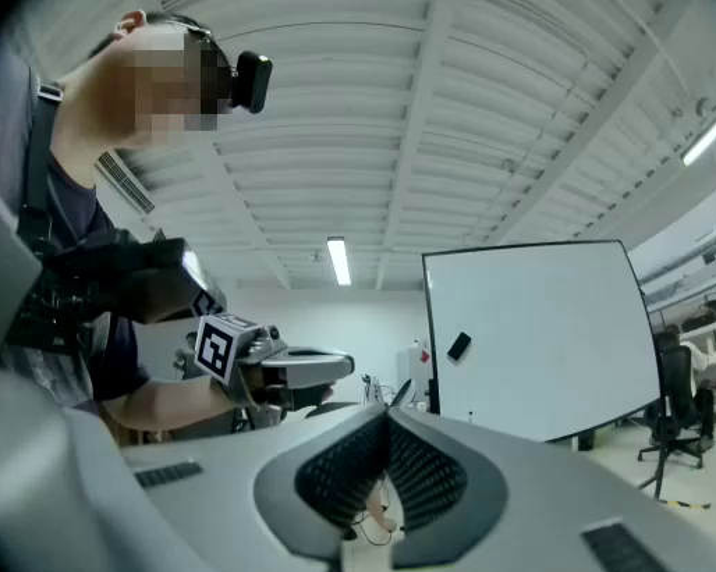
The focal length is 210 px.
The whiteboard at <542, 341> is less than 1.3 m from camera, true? Yes.
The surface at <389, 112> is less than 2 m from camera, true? Yes.
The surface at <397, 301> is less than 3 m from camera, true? No.
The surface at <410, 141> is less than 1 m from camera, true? No.
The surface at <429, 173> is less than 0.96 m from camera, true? No.
